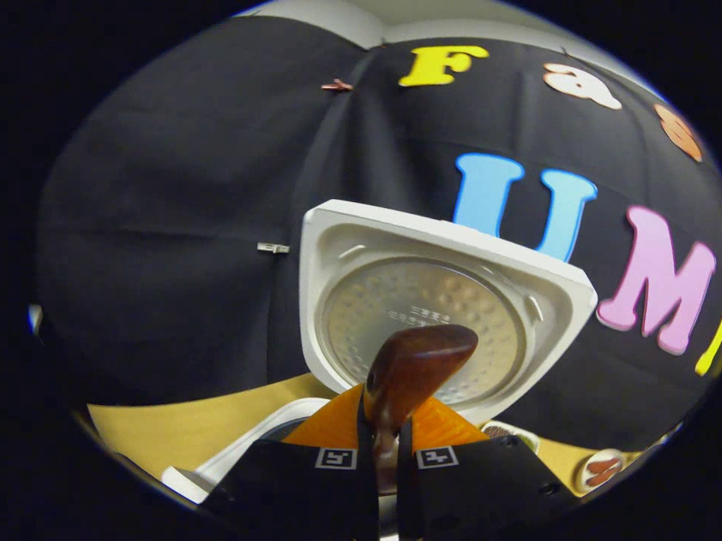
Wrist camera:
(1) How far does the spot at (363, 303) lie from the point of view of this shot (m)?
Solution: roughly 0.189 metres
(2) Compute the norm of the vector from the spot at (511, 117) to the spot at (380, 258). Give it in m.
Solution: roughly 0.597 metres
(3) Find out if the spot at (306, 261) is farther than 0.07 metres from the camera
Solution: yep
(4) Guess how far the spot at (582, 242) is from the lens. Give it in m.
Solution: roughly 0.341 metres
